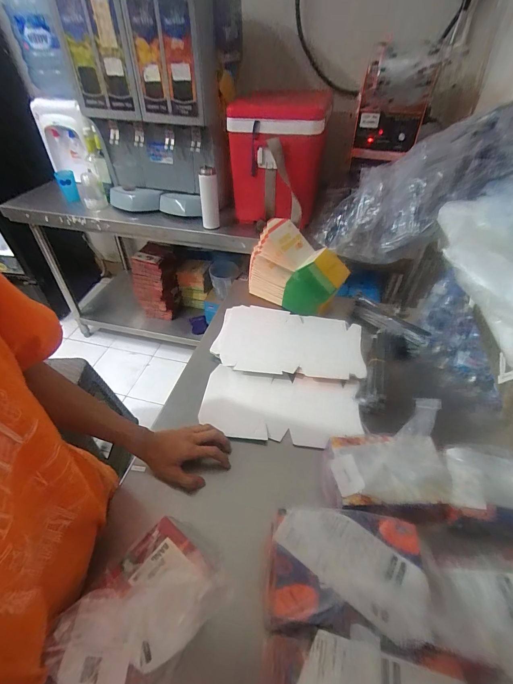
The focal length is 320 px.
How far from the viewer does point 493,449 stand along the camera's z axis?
528mm

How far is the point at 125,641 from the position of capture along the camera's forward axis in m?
0.36

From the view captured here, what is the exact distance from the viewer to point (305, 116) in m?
1.15

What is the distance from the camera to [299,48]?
5.240 feet

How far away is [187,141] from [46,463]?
127.3 cm

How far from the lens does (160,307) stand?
192.4 cm

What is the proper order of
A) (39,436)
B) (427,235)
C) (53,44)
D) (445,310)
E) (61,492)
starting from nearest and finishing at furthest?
(39,436)
(61,492)
(427,235)
(445,310)
(53,44)

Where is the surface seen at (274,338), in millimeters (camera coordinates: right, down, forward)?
(45, -7, 784)

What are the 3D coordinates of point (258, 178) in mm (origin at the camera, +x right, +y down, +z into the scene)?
(8, -618, 1194)

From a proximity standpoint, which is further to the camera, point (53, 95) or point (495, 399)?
point (53, 95)

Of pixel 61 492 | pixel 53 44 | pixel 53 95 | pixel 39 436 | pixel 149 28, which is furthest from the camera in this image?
pixel 53 95

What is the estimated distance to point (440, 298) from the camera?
779 mm

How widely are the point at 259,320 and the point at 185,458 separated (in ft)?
1.32

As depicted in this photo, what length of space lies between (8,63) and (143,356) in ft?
5.10

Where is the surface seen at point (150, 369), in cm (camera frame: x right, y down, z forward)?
(-64.8, 16.9, 193.8)

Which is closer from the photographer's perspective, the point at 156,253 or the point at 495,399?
the point at 495,399

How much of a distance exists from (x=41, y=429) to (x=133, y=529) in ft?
0.97

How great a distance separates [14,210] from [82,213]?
33.4 cm

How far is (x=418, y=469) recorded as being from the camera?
449 millimetres

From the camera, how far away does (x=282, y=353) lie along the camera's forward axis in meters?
0.74

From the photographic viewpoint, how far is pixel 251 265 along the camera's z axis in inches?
34.99

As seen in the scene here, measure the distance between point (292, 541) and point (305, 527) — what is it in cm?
2.3
